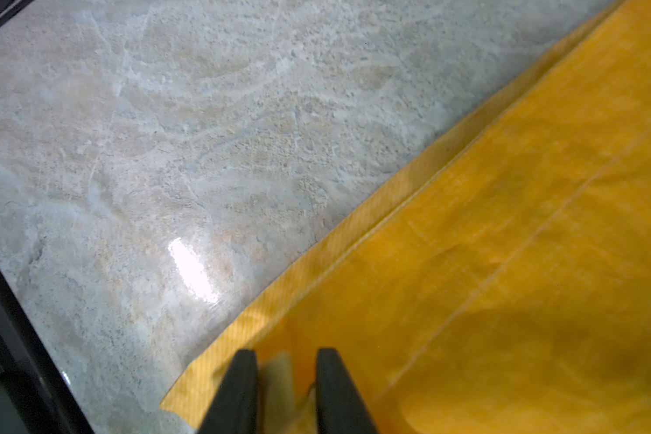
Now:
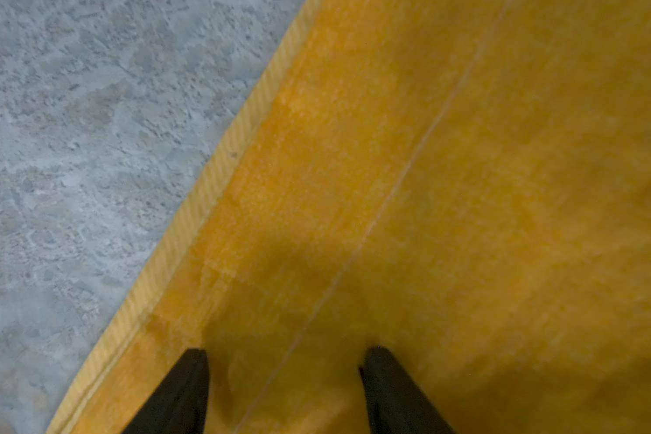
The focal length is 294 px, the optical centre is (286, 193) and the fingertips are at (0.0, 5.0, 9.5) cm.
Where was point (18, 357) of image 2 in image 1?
[255, 218]
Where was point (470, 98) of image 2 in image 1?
[619, 171]
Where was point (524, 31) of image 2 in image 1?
out of view
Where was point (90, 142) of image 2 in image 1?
[361, 96]
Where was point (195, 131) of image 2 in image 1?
[434, 113]
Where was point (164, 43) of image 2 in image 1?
[432, 54]
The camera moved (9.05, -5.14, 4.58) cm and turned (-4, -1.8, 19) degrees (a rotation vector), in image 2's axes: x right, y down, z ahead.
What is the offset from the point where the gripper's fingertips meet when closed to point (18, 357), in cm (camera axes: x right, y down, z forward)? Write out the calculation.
In image 1: (255, 218)
Lens distortion: small
Corrected for the turn = (255, 218) rotated by (4, 1.8, -19) degrees = (271, 205)
Parallax in x = 271 − 18 = 253 px
Pixels from centre = 271 − 286 = -15 px
Depth = (focal length × move right − pixels from centre × move ahead) / parallax = (294 × 9.05 − (-15) × 4.58) / 253 = (2660.7 − (-68.7)) / 253 = 2729.4 / 253 = 10.8 cm
Right of the camera ≈ -9.9 cm
Down from the camera ≈ 5.7 cm
From the fingertips = (right, down, depth) − fingertips = (-9.9, 5.7, 10.8) − (0.0, 5.0, 9.5) = (-9.9, 0.7, 1.3) cm
Would the fingertips close on that exact spot? no
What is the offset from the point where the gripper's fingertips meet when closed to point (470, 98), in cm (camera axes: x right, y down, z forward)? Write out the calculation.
In image 1: (619, 171)
Lens distortion: small
Corrected for the turn = (619, 171) rotated by (4, 1.8, -19) degrees = (618, 34)
Parallax in x = 618 − 470 = 148 px
Pixels from centre = 618 − 286 = 332 px
Depth = (focal length × move right − pixels from centre × move ahead) / parallax = (294 × 9.05 − 332 × 4.58) / 148 = (2660.7 − 1520.56) / 148 = 1140.14 / 148 = 7.7 cm
Right of the camera ≈ 4.8 cm
Down from the camera ≈ -2.3 cm
From the fingertips = (right, down, depth) − fingertips = (4.8, -2.3, 7.7) − (0.0, 5.0, 9.5) = (4.8, -7.3, -1.8) cm
Would the fingertips close on that exact spot? no
